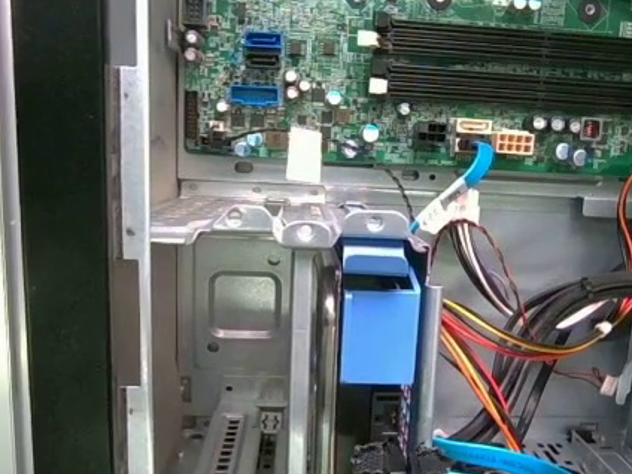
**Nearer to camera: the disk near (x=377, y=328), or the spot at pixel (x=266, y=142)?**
the disk near (x=377, y=328)

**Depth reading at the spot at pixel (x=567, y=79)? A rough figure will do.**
0.29m

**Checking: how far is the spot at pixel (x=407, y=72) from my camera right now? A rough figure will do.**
0.28m

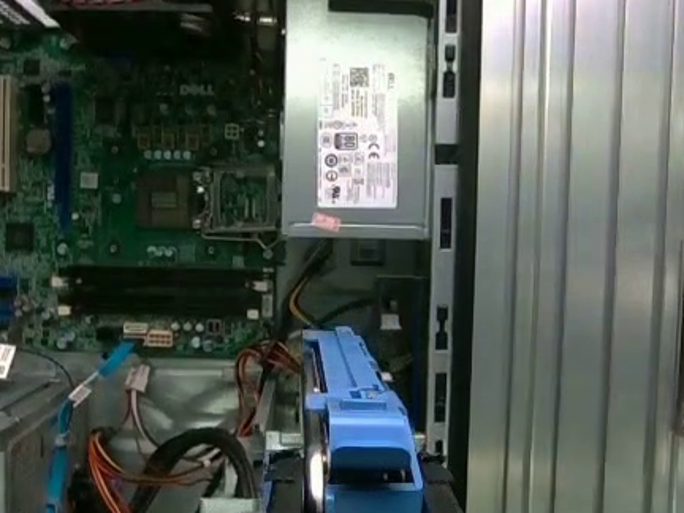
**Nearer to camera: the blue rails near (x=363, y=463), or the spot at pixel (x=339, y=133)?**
the blue rails near (x=363, y=463)

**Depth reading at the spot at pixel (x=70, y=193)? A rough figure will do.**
0.46m

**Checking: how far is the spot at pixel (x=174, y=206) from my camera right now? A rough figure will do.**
0.47m

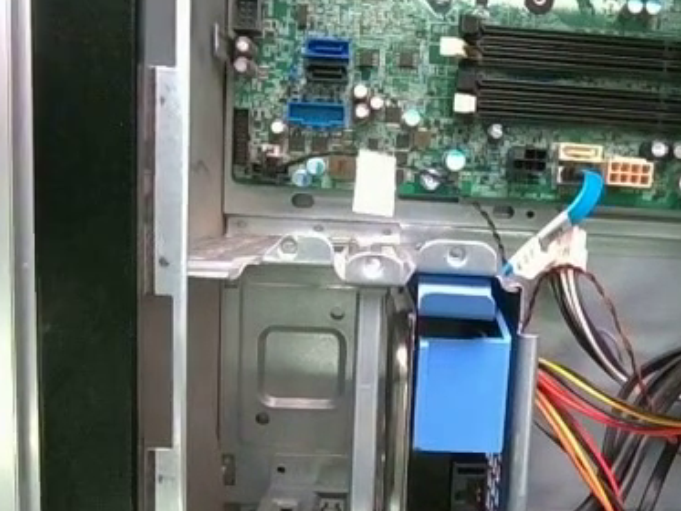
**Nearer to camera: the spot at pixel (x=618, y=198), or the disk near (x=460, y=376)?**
the disk near (x=460, y=376)

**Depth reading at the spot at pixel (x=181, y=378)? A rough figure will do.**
0.15m

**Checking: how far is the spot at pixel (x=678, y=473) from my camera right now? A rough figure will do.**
0.31m

